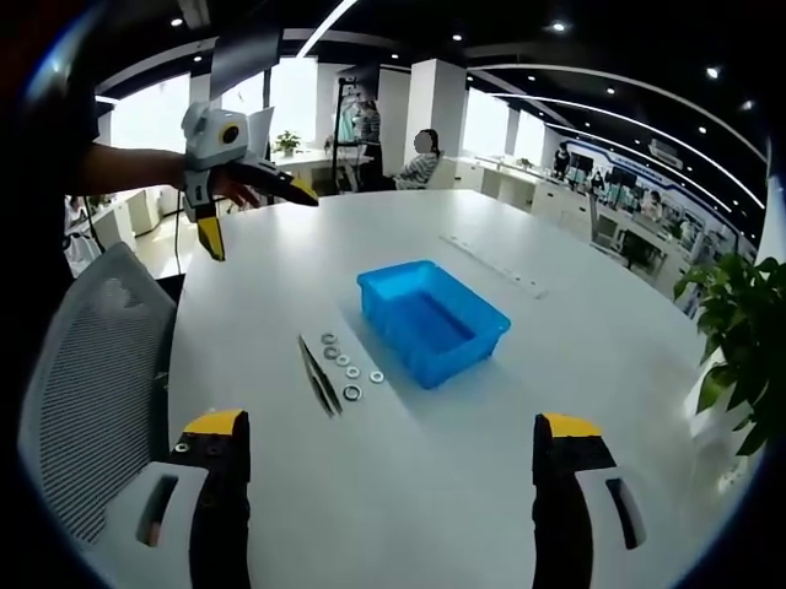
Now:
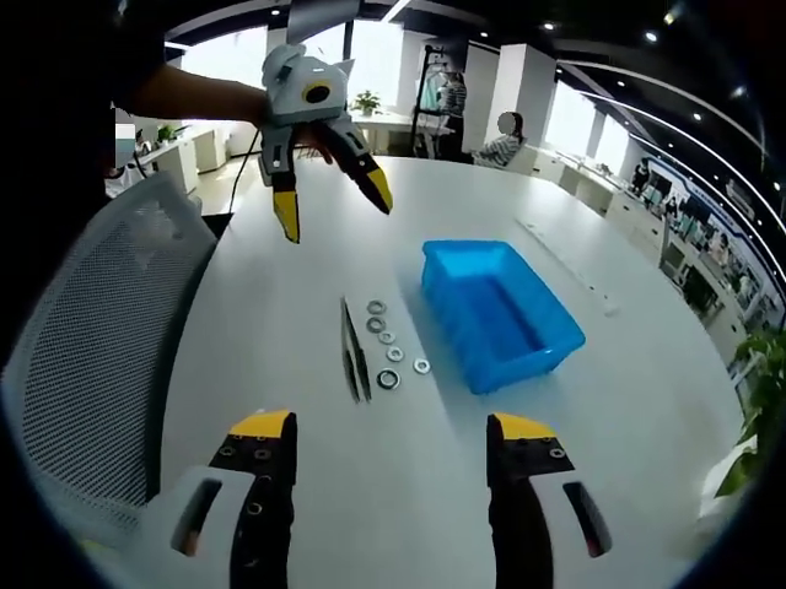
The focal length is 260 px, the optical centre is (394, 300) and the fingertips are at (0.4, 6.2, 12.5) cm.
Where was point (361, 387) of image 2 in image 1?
[332, 404]
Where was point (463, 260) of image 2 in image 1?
[394, 284]
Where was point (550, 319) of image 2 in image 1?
[478, 314]
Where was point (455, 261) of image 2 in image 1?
[387, 286]
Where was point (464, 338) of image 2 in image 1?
[407, 346]
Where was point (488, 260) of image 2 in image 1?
[415, 279]
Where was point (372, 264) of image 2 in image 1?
[317, 303]
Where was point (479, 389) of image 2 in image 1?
[428, 384]
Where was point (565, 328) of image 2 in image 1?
[491, 318]
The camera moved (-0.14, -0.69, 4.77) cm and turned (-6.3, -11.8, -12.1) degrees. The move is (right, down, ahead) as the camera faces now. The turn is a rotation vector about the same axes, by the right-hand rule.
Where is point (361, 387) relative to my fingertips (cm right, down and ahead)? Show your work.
Match in image 1: (332, 404)
Lens distortion: too large to triangulate
Depth ≈ 20.5 cm
Right of the camera ≈ -2.8 cm
Down from the camera ≈ 7.2 cm
Offset = (right, down, depth) − fingertips = (-2.8, 7.2, 20.5) − (0.4, 6.2, 12.5) = (-3.2, 1.0, 8.0) cm
If I closed now, would that point be between the fingertips? no
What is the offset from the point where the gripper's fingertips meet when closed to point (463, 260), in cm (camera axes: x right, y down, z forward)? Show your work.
Match in image 1: (394, 284)
Lens distortion: small
Without the rotation = (394, 284) rotated by (6.3, 11.8, 12.1) degrees = (455, 261)
Parallax in x = 455 − 463 = -8 px, too small to triangulate
Depth ≈ 30.5 cm
Right of the camera ≈ 8.3 cm
Down from the camera ≈ -4.8 cm
Offset = (right, down, depth) − fingertips = (8.3, -4.8, 30.5) − (0.4, 6.2, 12.5) = (7.9, -11.0, 18.0) cm
If I closed now, would that point be between the fingertips? no
